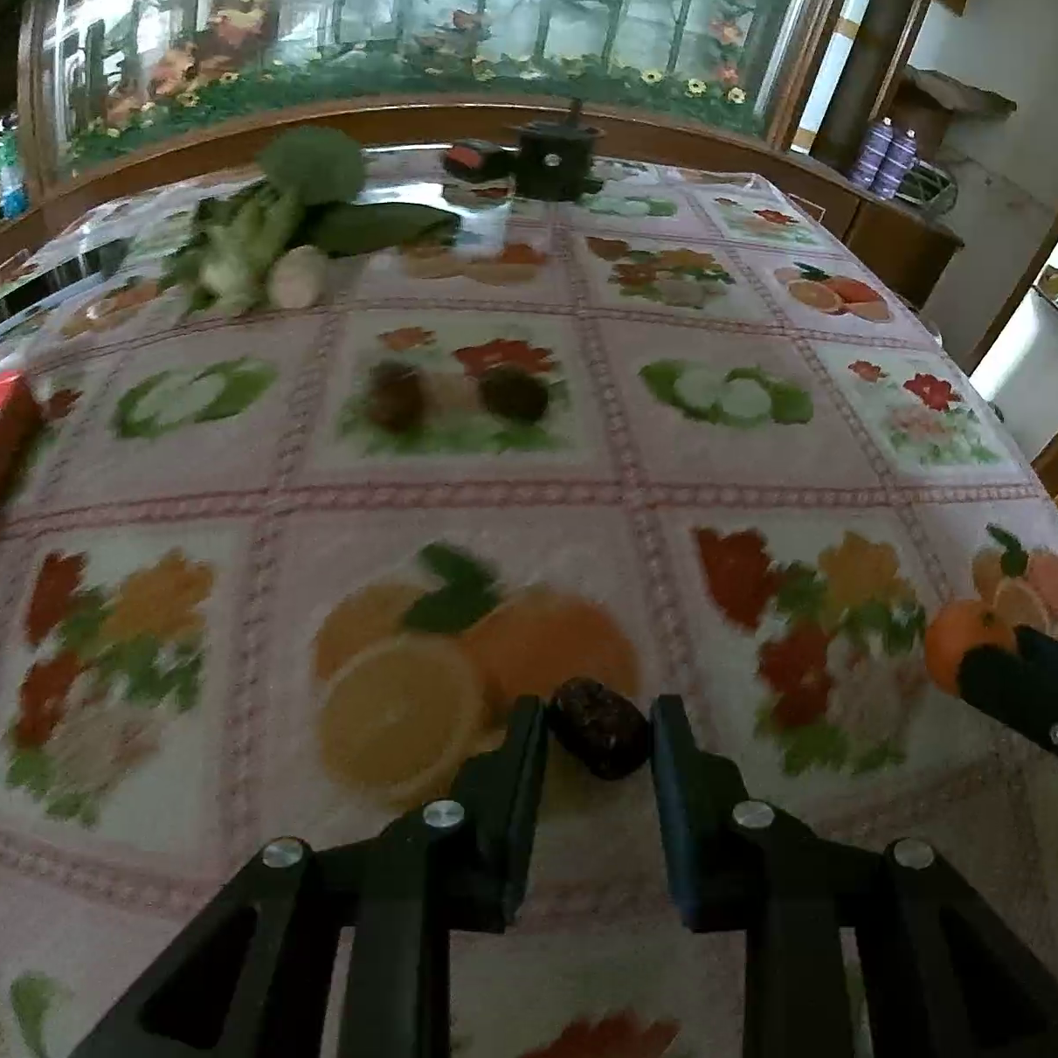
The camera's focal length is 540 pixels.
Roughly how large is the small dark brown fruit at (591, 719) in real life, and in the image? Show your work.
True size: about 2.6 cm
Endpoints: (559, 687), (640, 767)
Size in pixels = sqrt((640 - 559)^2 + (767 - 687)^2) = 114 px
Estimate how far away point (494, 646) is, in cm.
14.1
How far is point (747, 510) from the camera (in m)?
0.188
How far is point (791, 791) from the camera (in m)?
0.134
